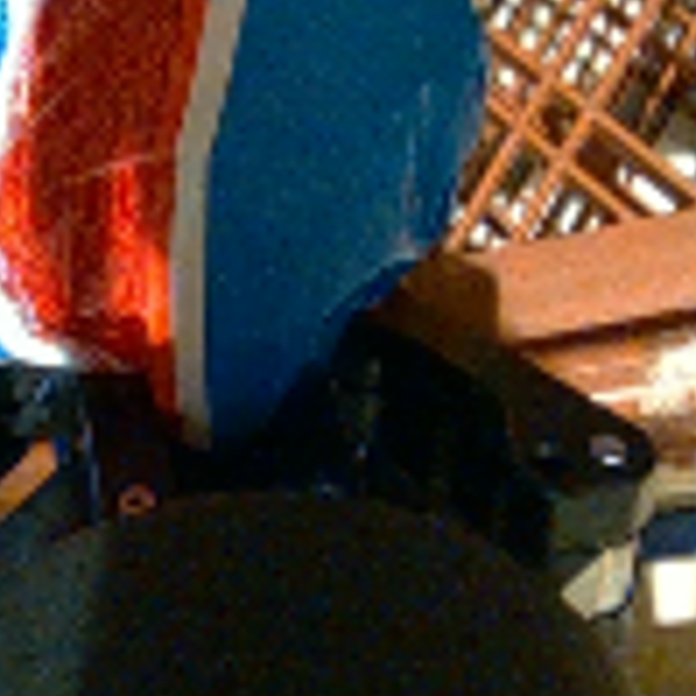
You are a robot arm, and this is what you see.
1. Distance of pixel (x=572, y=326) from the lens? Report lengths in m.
Estimated at 0.217 meters.
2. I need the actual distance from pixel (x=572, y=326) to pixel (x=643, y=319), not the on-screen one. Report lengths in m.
0.014 meters
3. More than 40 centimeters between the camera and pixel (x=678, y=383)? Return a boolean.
false
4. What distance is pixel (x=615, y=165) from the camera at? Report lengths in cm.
It's about 23.1 centimeters away.
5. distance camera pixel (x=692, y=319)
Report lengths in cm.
21.7 centimeters.
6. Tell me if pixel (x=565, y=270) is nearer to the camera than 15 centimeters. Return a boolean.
false
